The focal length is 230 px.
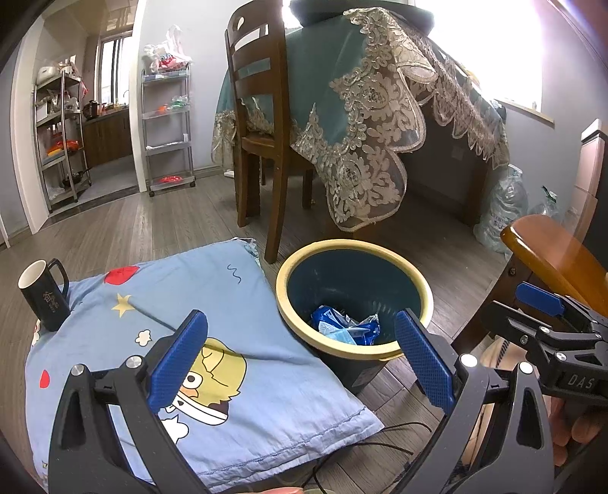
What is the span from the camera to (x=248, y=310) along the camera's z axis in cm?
34.5

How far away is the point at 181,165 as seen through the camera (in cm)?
145.0

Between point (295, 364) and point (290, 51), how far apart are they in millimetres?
652

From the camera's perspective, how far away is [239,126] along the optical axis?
0.81 metres

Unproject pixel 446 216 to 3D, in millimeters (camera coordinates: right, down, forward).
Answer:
(940, -212, 1299)

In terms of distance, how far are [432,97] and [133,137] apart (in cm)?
171.6

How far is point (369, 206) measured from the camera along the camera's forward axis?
1.434 ft

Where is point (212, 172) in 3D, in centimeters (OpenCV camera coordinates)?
(-67.9, -58.8, 164.6)

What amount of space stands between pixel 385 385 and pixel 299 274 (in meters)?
0.34

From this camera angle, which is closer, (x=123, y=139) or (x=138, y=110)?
(x=138, y=110)

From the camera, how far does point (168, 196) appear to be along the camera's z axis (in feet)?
4.32

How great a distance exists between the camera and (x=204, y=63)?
1129 millimetres

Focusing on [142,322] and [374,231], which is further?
[374,231]

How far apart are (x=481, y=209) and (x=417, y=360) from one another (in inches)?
57.94

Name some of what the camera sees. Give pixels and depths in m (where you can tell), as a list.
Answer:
- blue cartoon cushion (213,300): 0.355 m
- black mug (44,296)
- lace-covered table (380,95)
- dining chair (262,125): 0.694 m

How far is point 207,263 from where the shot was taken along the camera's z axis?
42.8cm

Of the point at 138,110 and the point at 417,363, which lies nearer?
the point at 417,363

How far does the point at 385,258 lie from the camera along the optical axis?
44.1 centimetres
